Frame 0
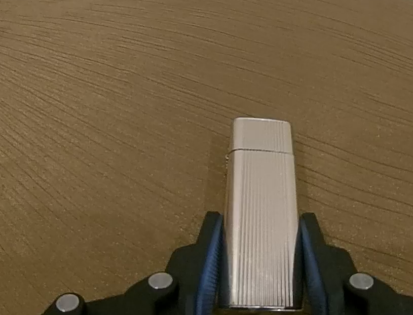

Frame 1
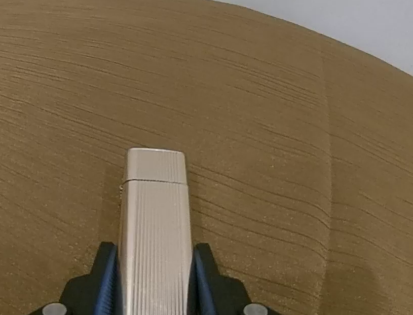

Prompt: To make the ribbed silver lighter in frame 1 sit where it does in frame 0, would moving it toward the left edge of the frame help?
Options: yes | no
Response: no

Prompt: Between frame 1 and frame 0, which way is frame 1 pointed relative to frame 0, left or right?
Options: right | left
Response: right

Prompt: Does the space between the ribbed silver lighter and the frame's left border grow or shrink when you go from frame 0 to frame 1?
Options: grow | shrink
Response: shrink

